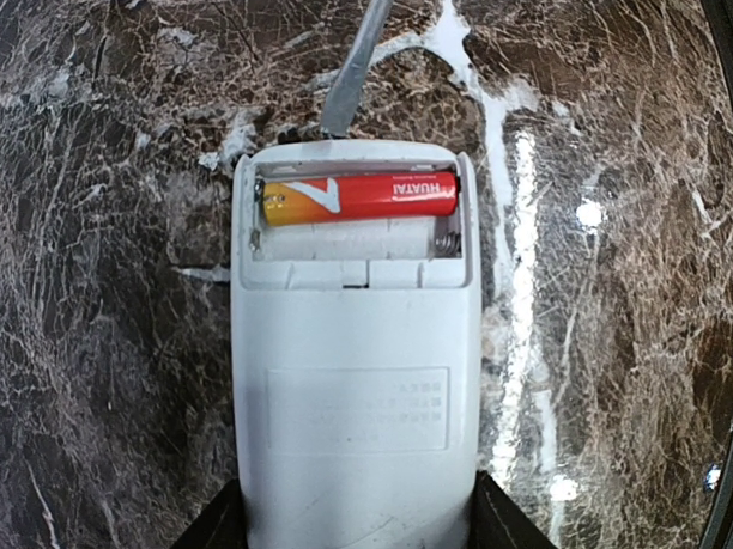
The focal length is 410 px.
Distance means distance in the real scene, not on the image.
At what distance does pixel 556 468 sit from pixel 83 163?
0.547 feet

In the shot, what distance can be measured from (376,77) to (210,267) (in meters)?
0.068

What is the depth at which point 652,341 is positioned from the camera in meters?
0.098

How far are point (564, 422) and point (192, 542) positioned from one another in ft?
0.307

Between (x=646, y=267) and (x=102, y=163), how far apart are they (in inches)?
6.43

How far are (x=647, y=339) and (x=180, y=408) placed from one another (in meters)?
0.132

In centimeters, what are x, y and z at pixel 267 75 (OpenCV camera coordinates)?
(-2.7, -5.6, 10.4)

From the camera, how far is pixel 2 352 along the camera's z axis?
0.101 m

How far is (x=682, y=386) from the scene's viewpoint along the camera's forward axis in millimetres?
96

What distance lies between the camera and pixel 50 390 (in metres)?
0.100

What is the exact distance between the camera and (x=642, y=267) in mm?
99

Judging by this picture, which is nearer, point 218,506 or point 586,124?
point 218,506

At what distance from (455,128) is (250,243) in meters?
0.060

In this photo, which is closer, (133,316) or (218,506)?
(218,506)

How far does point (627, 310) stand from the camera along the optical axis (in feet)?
0.323

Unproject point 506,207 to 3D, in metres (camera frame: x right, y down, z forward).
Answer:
(0.036, -0.017, 0.101)

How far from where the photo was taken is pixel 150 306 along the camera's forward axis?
3.98 inches

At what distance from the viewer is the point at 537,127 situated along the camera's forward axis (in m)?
0.102

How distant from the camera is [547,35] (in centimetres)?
10.4

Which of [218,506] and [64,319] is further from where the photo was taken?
[64,319]

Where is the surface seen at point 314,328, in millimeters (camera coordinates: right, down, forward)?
(-10, 11, 81)
